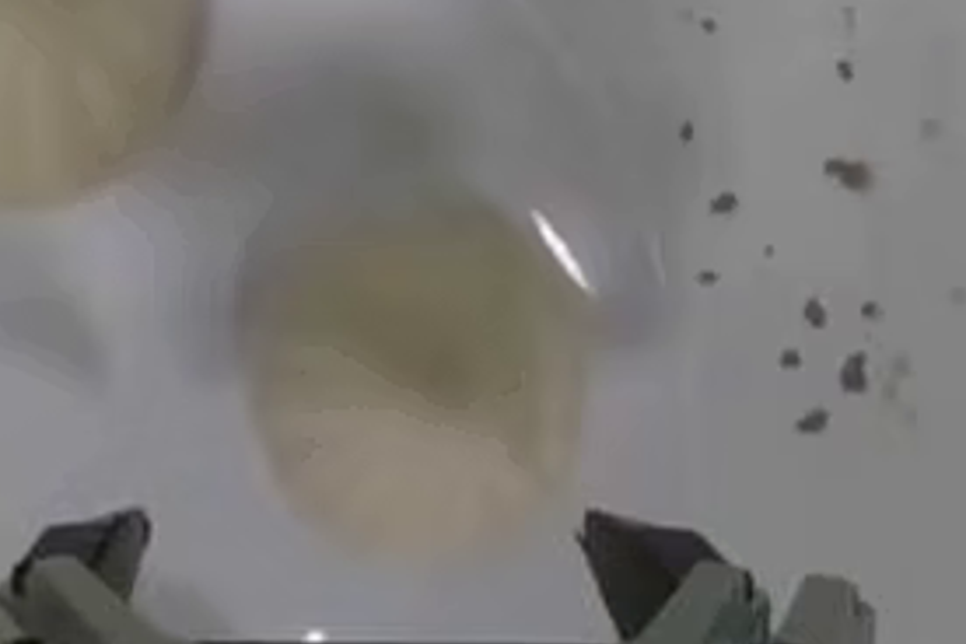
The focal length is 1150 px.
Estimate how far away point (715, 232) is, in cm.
30.4
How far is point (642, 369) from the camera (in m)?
0.295
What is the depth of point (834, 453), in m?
0.306
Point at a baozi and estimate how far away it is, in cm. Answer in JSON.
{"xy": [418, 372], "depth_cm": 28.4}
